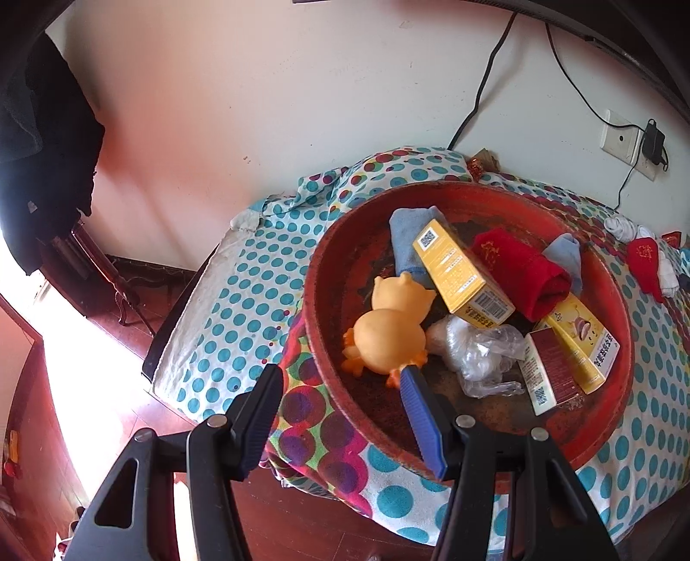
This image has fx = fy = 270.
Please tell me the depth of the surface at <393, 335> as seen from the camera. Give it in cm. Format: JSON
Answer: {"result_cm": 16.6}
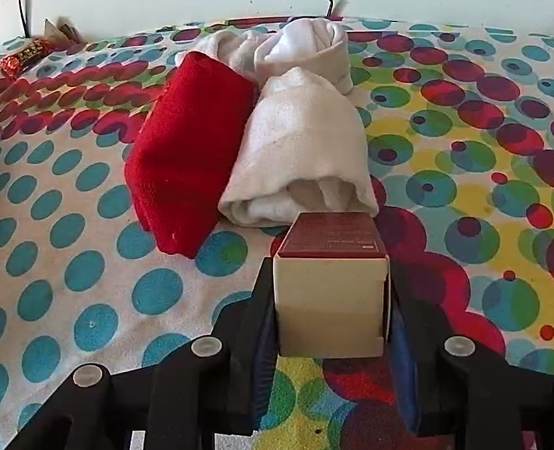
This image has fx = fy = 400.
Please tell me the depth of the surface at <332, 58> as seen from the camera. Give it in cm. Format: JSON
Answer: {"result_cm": 20.4}
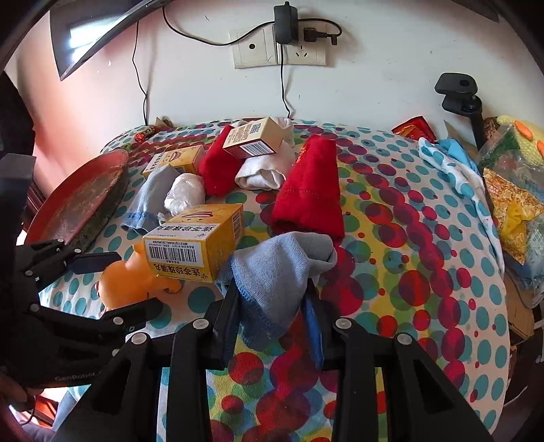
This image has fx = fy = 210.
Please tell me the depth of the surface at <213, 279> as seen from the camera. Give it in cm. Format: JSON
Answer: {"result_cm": 12.2}
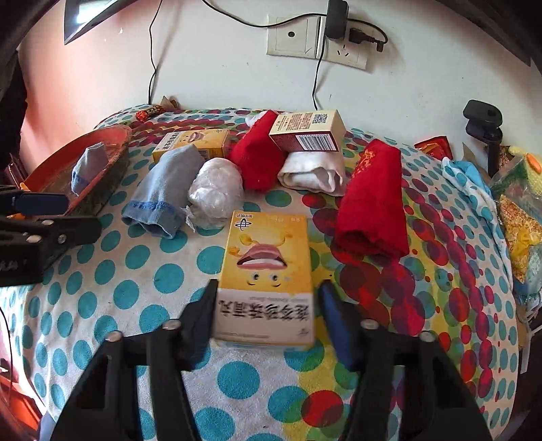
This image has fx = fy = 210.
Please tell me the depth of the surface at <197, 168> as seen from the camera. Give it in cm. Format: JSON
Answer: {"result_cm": 18.2}
